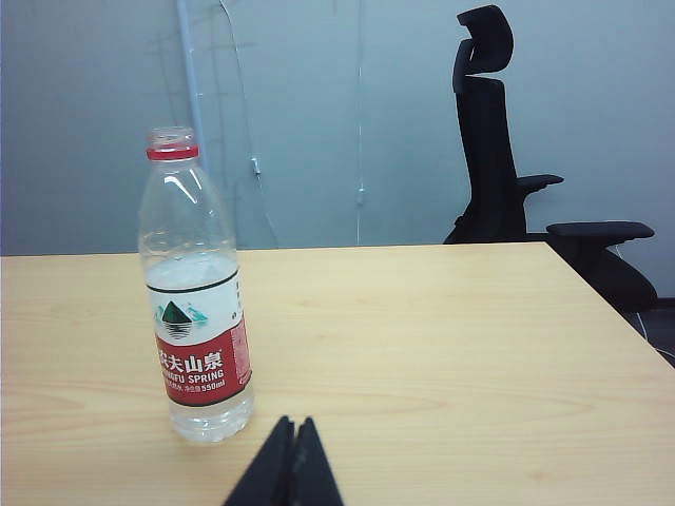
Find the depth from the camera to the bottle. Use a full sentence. The bottle lies at roughly 309 mm from the camera.
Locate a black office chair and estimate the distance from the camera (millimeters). (506, 170), 1205 mm
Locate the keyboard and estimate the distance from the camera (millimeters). I can't find the keyboard in this picture.
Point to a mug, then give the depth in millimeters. This image doesn't seem to have a mug in it.
